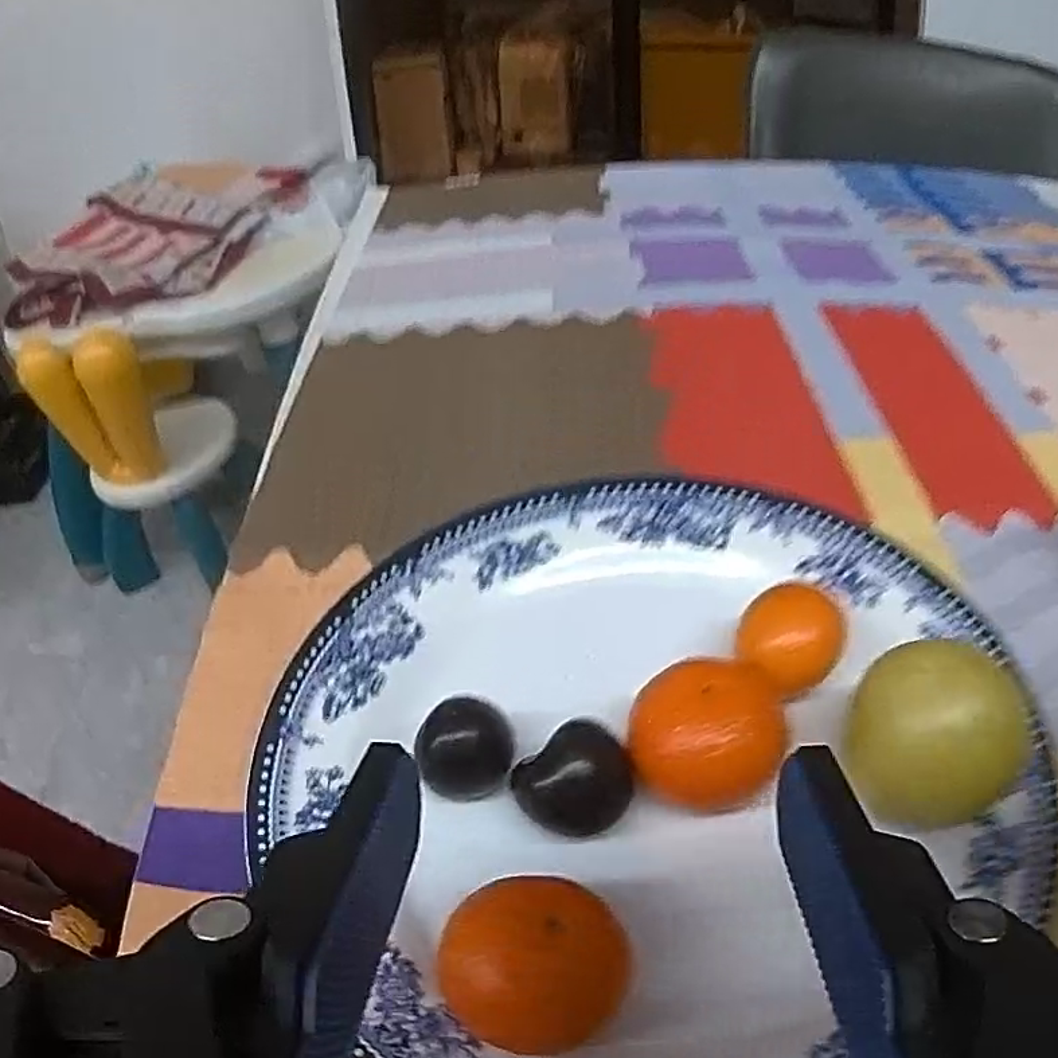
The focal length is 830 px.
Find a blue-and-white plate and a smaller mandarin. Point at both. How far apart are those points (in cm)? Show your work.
Blue-and-white plate: at (327, 717), depth ~ 21.9 cm
Smaller mandarin: at (791, 636), depth ~ 21.7 cm
Gap across the image ~ 12.9 cm
Depth gap = 21.9 - 21.7 = 0.2 cm
Distance = sqrt(gap across the image**2 + depth gap**2) = sqrt(12.9**2 + 0.2**2) = 12.9 cm
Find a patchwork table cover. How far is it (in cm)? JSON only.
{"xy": [744, 394], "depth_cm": 35.0}
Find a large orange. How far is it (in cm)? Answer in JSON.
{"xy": [706, 733], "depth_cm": 18.7}
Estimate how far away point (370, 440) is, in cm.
33.3
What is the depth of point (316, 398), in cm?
35.9
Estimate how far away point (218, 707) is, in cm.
23.0
